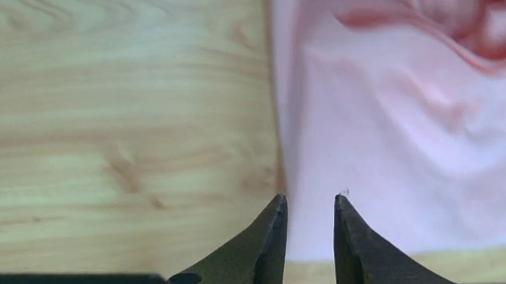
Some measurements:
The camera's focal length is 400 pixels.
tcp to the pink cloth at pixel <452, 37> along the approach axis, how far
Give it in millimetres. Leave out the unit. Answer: 124
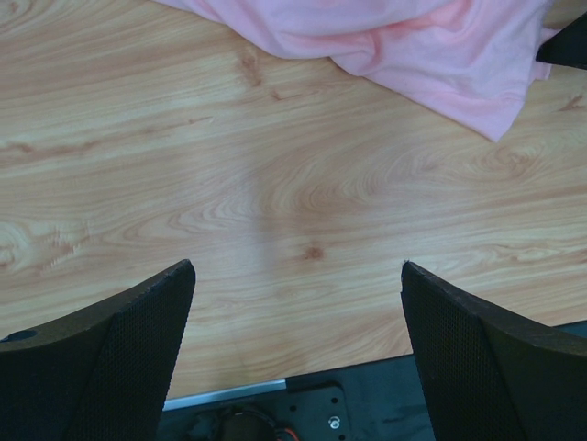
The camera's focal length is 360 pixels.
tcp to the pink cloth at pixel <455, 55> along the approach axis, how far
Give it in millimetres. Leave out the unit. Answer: 222
